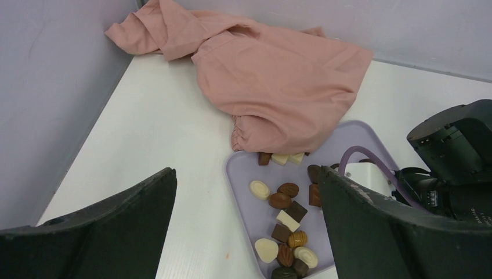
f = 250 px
Q1. Is a rightward sweep from the image centre the one that risks meeting the lilac tray at x=354, y=133?
A1. yes

Q2. Would a small pan to the right move the lilac tray at x=354, y=133 closer to the edge of the picture?
A2. no

